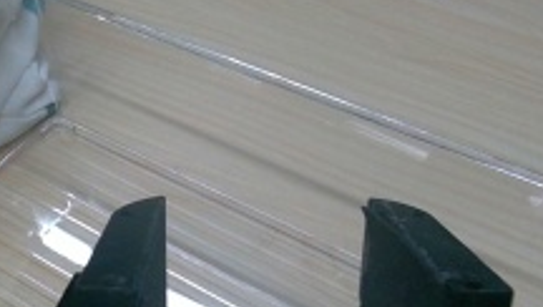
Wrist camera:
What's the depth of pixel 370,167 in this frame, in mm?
281 millimeters
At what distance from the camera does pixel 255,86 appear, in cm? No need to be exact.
32 centimeters
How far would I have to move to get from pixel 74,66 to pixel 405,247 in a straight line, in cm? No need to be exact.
27 centimeters
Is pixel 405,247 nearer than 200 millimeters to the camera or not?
yes
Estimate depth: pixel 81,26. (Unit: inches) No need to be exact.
13 inches
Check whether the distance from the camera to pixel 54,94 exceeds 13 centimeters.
yes
